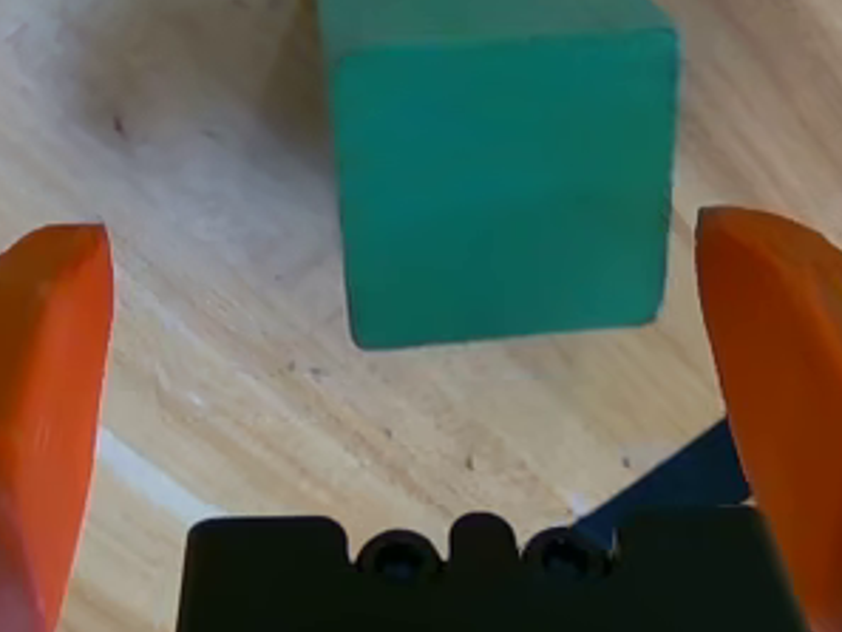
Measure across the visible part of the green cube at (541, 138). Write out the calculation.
Real span: about 4.0 cm
Endpoints: (336, 158), (672, 126)
Span in the image = sqrt((672 - 336)^2 + (158 - 126)^2) = 338 px
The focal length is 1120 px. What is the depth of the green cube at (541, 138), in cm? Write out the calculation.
Depth = focal length * real span / span in the image = 1120 * 4.0 / 338 = 13.3 cm
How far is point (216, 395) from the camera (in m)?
0.193
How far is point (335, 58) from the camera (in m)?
0.127
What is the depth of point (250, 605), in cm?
7.5
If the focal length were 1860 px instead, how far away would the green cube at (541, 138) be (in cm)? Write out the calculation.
Depth = focal length * real span / span in the image = 1860 * 4.0 / 338 = 22.0 cm
